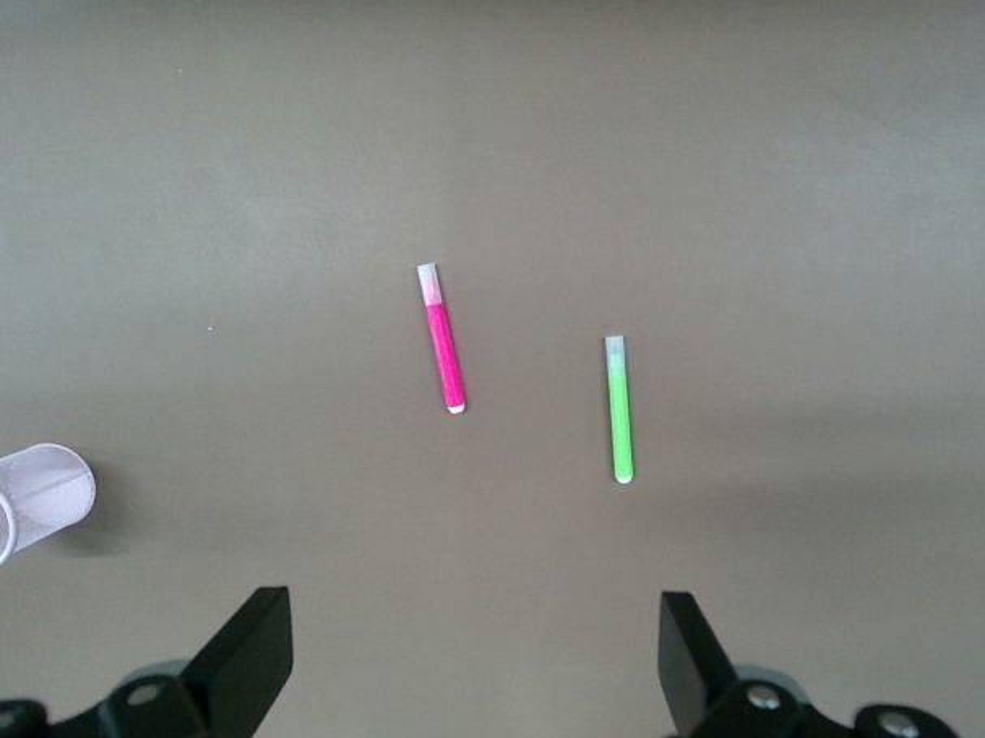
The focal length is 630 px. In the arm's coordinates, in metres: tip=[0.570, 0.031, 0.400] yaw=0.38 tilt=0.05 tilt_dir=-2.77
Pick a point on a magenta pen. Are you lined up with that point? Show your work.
Magenta pen: pixel (427, 271)
Spot straight below the gripper: (528, 393)
Error right in the image ≈ -0.087 m
Error up in the image ≈ 0.109 m
Image right, in the arm's axes = (cos(yaw), sin(yaw)) = (cos(0.38), sin(0.38)) = (0.929, 0.371)
Image up, in the arm's axes = (-sin(yaw), cos(yaw)) = (-0.371, 0.929)
Move = error right × image right + error up × image up = -0.087 × (0.929, 0.371) + 0.109 × (-0.371, 0.929) = (-0.121, 0.069) m
New position = tip + move = (0.570, 0.031) + (-0.121, 0.069) = (0.449, 0.100) m
Distance to move = √((-0.121)² + 0.069²) = 0.139 m
Lined up (within 0.02 m)? 0.139 ≥ 0.02, so no
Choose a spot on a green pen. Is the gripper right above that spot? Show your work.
Green pen: pixel (614, 343)
Spot straight below the gripper: (528, 393)
Error right in the image ≈ 0.076 m
Error up in the image ≈ 0.044 m
Image right, in the arm's axes = (cos(yaw), sin(yaw)) = (cos(0.38), sin(0.38)) = (0.929, 0.371)
Image up, in the arm's axes = (-sin(yaw), cos(yaw)) = (-0.371, 0.929)
Move = error right × image right + error up × image up = 0.076 × (0.929, 0.371) + 0.044 × (-0.371, 0.929) = (0.054, 0.069) m
New position = tip + move = (0.570, 0.031) + (0.054, 0.069) = (0.624, 0.100) m
Distance to move = √(0.054² + 0.069²) = 0.088 m
Lined up (within 0.02 m)? 0.088 ≥ 0.02, so no
